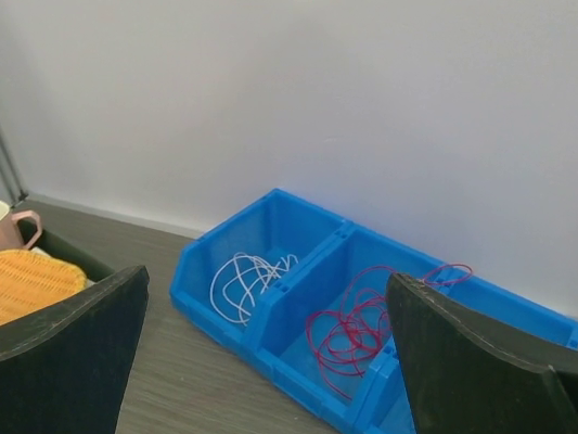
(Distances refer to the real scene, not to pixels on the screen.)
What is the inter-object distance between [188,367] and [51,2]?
578 millimetres

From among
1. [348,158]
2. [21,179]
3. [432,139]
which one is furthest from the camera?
[21,179]

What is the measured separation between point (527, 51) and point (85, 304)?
54.0 centimetres

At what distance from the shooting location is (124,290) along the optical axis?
12.6 cm

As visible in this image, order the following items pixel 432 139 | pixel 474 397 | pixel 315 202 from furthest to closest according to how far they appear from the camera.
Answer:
pixel 315 202 → pixel 432 139 → pixel 474 397

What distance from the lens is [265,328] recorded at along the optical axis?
50.3cm

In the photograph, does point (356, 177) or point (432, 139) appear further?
point (356, 177)

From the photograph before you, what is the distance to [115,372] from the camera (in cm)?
11.9

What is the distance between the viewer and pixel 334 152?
63.1cm

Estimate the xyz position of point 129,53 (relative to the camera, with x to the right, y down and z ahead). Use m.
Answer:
(-0.244, -0.249, 0.645)

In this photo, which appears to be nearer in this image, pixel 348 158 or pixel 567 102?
pixel 567 102

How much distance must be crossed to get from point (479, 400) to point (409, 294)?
45 millimetres

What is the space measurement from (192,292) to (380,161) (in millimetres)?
330

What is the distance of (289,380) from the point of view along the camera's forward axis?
1.599 feet

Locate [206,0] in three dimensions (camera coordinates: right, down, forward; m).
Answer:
(-0.110, -0.288, 0.567)

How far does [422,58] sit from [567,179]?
24.2cm

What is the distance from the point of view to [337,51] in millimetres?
553

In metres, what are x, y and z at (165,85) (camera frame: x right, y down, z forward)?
(-0.192, -0.204, 0.657)

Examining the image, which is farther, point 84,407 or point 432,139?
point 432,139

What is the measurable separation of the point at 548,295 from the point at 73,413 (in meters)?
0.718

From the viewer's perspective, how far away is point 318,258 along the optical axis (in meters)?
0.565

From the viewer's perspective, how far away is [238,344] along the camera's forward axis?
52.7 centimetres

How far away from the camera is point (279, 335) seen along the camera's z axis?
543 millimetres
